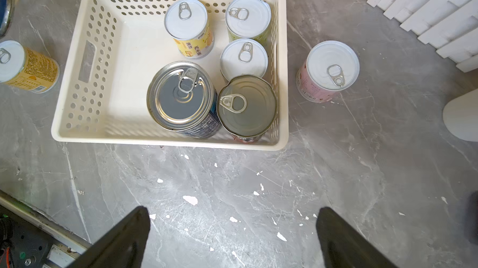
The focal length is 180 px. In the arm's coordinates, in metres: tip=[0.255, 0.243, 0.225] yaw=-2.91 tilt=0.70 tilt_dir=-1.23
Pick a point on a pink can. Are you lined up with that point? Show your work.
Pink can: at (327, 71)
Spot straight below the gripper: (240, 177)
Gap right in the image ≈ 0.133 m
Gap up in the image ≈ 0.146 m
Image right, in the arm's axes = (cos(yaw), sin(yaw)) = (cos(-2.91), sin(-2.91)) = (-0.973, -0.230)
Image up, in the arm's axes = (-sin(yaw), cos(yaw)) = (0.230, -0.973)
Move = gap right × image right + gap up × image up = 0.133 × (-0.973, -0.230) + 0.146 × (0.230, -0.973) = (-0.096, -0.173) m
Goal = tip + move = (0.255, 0.243) + (-0.096, -0.173) = (0.159, 0.070) m
Distance to move = √((-0.096)² + (-0.173)²) = 0.198 m
Lined up (within 0.02 m)? 0.198 ≥ 0.02, so no
